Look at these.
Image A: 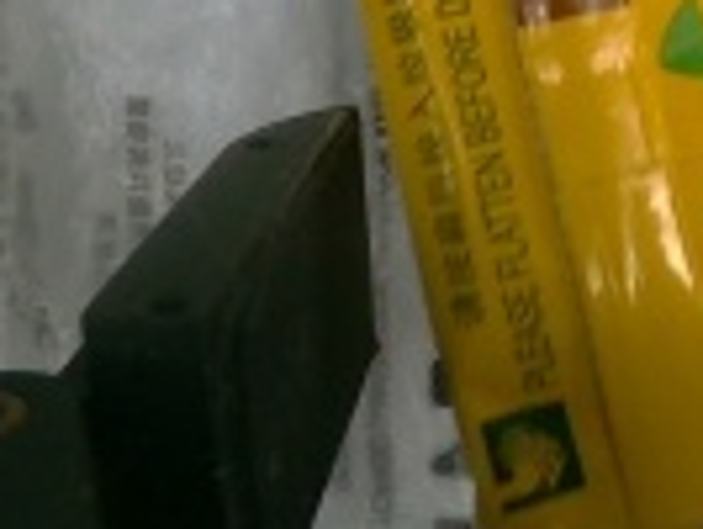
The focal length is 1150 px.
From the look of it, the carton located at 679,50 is 110 mm from the camera.
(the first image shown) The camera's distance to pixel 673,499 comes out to 116 mm.
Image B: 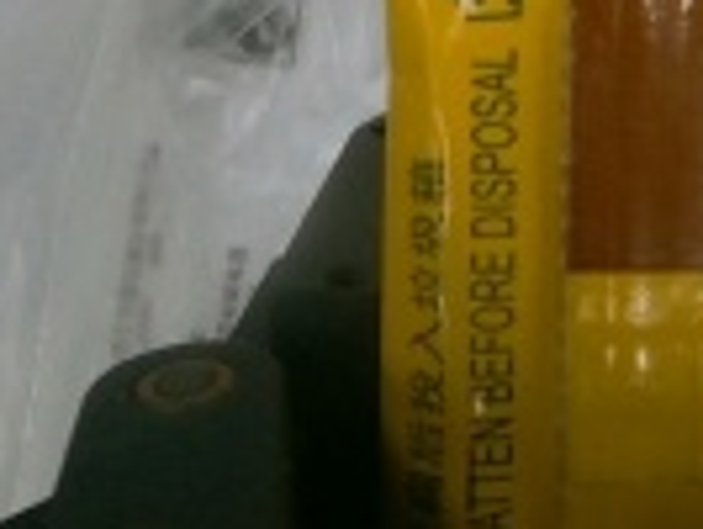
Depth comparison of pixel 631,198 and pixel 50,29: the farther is pixel 50,29.
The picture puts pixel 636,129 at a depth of 64 mm.
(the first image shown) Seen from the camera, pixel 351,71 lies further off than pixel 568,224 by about 70 mm.
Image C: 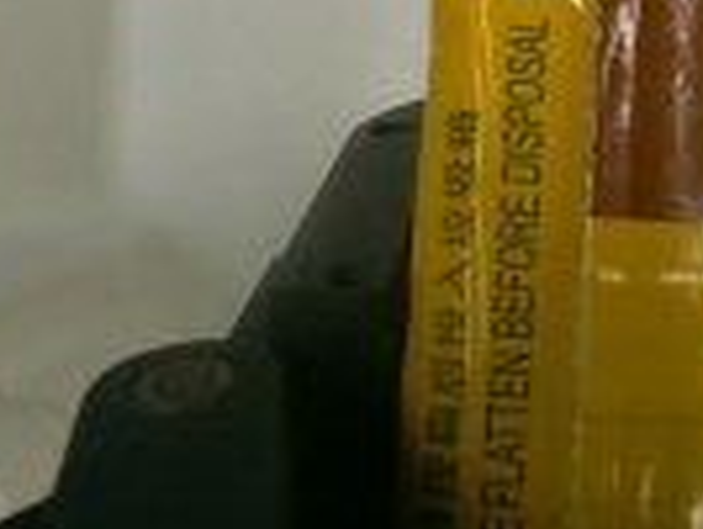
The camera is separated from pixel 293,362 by 77 mm.
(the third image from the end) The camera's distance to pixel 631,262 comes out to 113 mm.
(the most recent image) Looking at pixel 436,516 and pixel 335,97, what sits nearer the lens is pixel 436,516.
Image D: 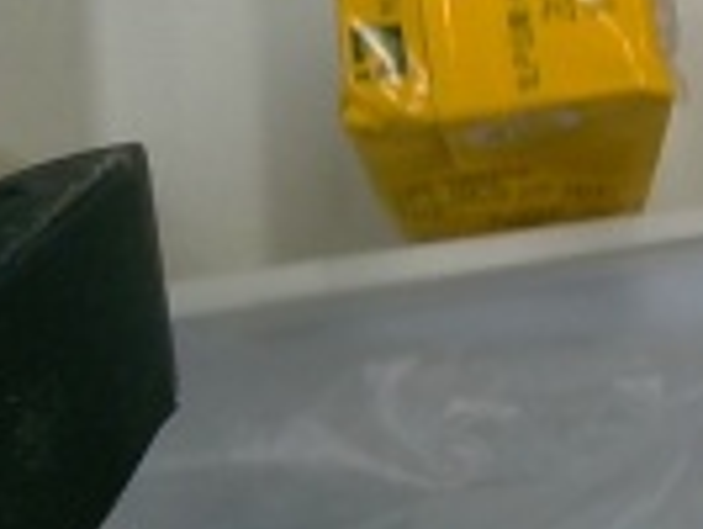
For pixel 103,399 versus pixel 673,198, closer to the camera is pixel 103,399.
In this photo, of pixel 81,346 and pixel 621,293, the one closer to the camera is pixel 81,346.
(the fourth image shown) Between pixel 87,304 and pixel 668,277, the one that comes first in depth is pixel 87,304.
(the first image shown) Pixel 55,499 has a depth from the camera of 69 mm.
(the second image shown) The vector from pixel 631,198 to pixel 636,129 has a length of 4 mm.
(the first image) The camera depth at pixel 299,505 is 88 mm.
